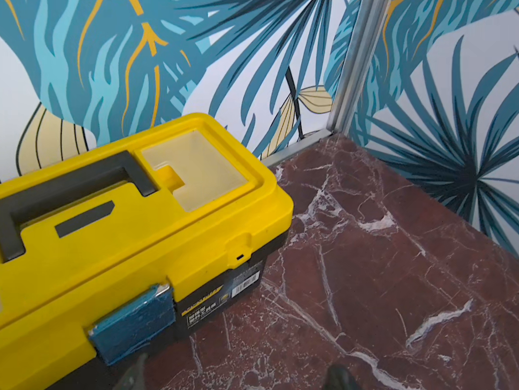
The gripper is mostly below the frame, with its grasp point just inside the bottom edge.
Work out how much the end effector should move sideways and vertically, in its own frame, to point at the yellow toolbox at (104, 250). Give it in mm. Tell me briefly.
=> You'd move 102 millimetres left and 66 millimetres down.
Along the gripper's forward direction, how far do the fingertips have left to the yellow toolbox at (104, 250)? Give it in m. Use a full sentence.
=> The fingertips would draw level with the yellow toolbox at (104, 250) after a forward move of 0.147 metres.
